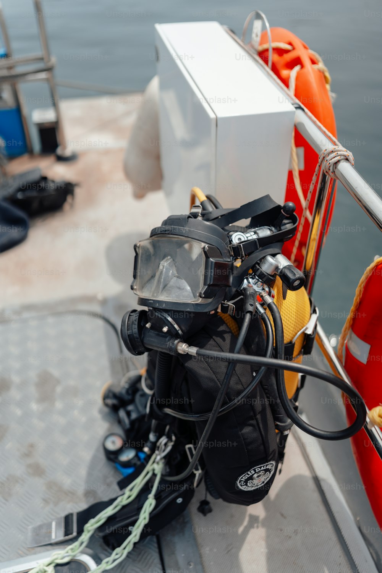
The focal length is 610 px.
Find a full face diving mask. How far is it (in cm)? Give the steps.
Pixel: (205, 267)
Endpoints: (121, 331), (292, 207)
Size in pixels = √((292 − 121)² + (331 − 207)²) = 211 px
Physical size ≈ 41.1 cm
Distance from the camera = focal length × physical size / size in pixels = 610 × 41.1 / 211 = 118.8 cm
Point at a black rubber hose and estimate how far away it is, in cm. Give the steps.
Pixel: (285, 398)
Endpoints: (198, 348), (364, 424)
Size in pixels = √((364 − 198)² + (424 − 348)²) = 183 px
Physical size ≈ 32.2 cm
Distance from the camera = focal length × physical size / size in pixels = 610 × 32.2 / 183 = 107.3 cm
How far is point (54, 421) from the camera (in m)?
1.716
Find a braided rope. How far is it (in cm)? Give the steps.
Pixel: (293, 148)
Endpoints: (292, 68), (309, 222)
Size in pixels = √((309 − 292)² + (222 − 68)²) = 155 px
Physical size ≈ 36.8 cm
Distance from the camera = focal length × physical size / size in pixels = 610 × 36.8 / 155 = 144.8 cm
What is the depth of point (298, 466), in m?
1.567
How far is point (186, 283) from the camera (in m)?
1.166
